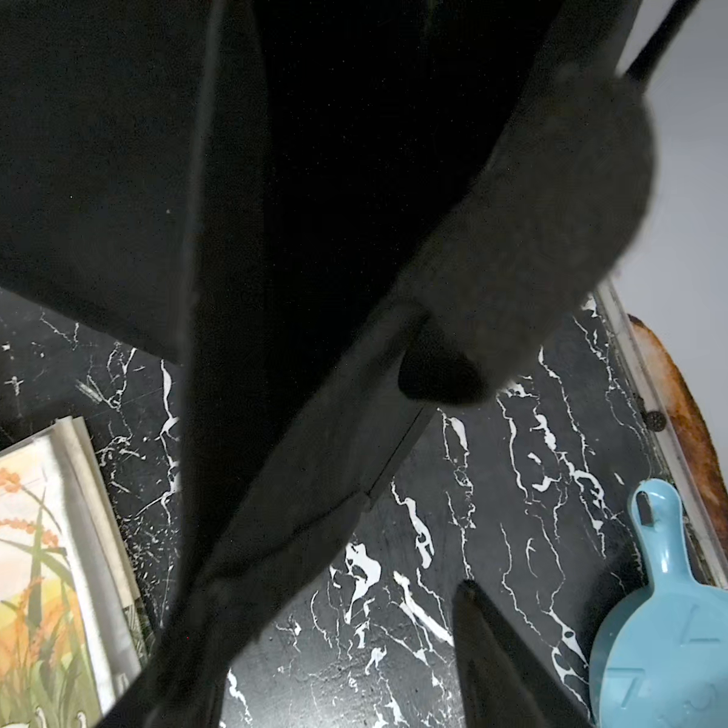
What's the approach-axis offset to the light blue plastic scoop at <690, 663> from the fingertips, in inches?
5 inches

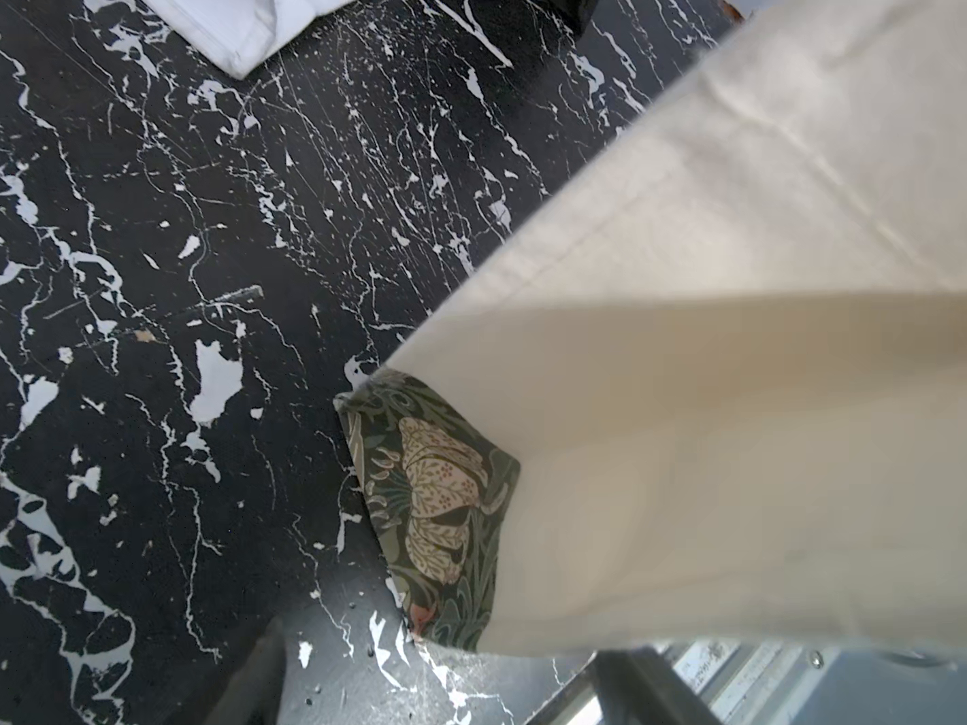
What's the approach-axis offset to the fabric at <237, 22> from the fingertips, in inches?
11 inches

